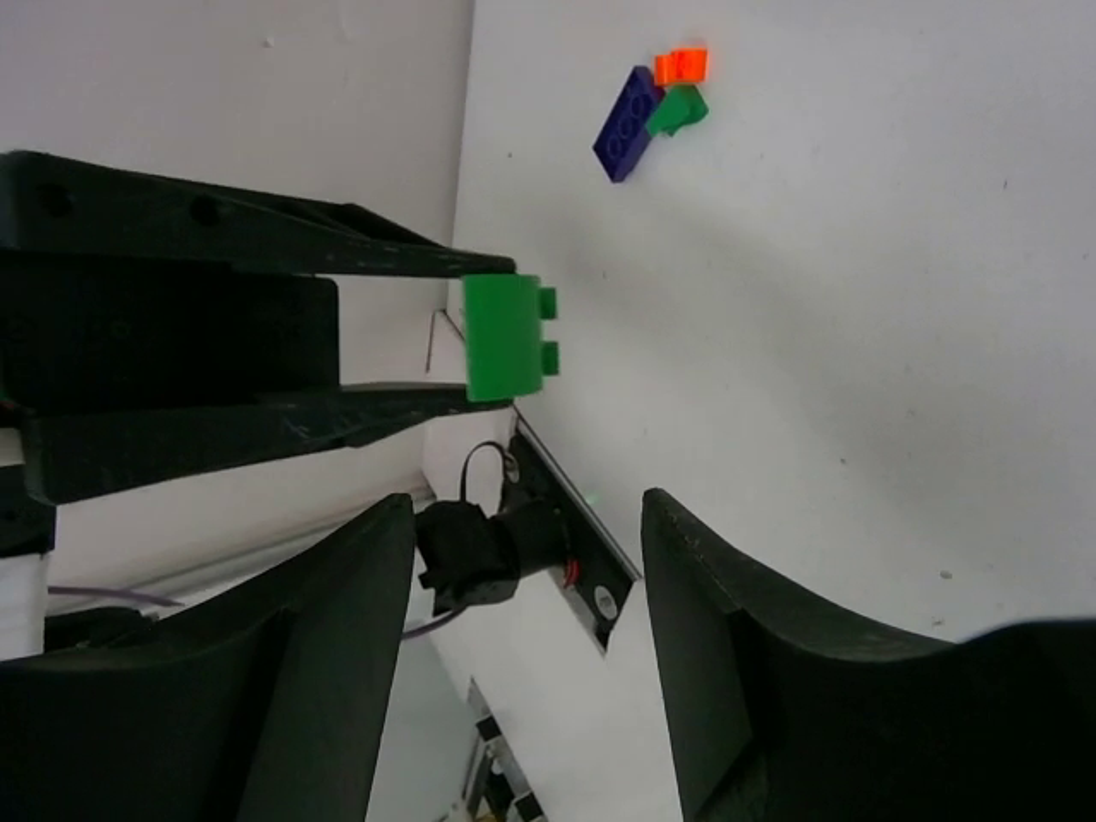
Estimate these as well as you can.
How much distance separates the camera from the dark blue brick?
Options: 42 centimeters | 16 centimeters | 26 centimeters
42 centimeters

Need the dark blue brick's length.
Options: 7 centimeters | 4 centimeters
7 centimeters

